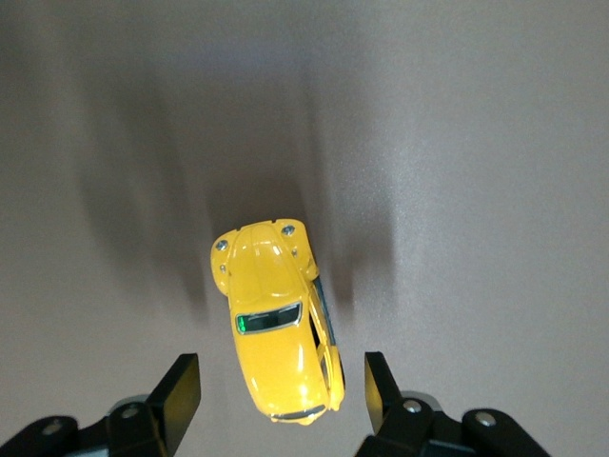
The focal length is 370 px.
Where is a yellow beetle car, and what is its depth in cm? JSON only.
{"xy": [279, 319], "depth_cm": 14.5}
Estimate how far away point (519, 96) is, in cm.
16.0
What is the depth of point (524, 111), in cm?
16.2
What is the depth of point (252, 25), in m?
0.16
